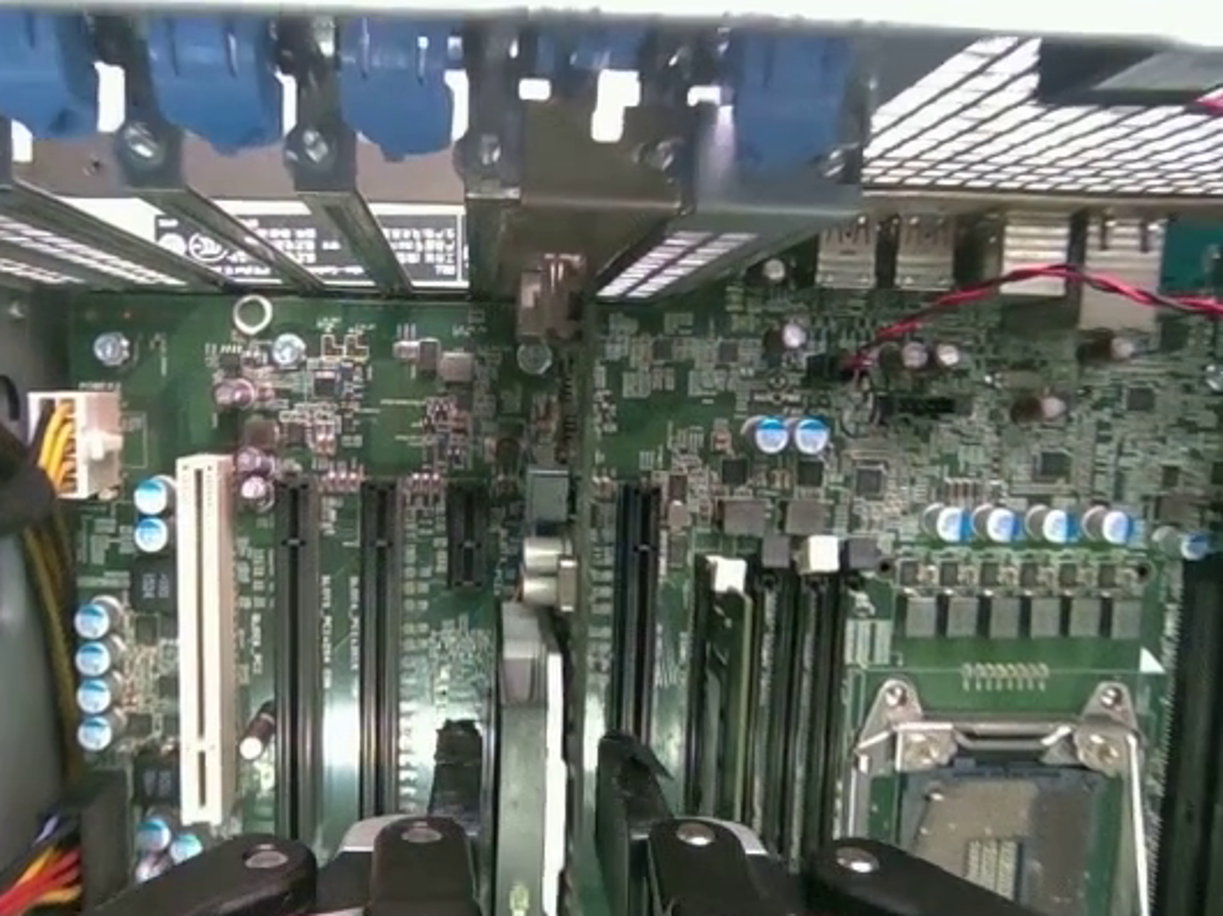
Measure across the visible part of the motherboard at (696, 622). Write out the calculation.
Actual size ≈ 27.1 cm
Endpoints: (85, 676), (1181, 580)
Size in pixels = √((1181 − 85)² + (676 − 580)²) = 1100 px
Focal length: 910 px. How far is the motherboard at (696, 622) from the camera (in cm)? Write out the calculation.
Depth = focal length × actual size ÷ size in pixels = 910 × 27.1 ÷ 1100 = 22.4 cm
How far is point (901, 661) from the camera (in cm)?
22.6
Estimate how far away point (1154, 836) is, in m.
0.231
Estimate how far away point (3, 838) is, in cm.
20.0
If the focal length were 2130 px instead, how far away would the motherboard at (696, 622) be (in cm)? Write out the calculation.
Depth = focal length × actual size ÷ size in pixels = 2130 × 27.1 ÷ 1100 = 52.5 cm
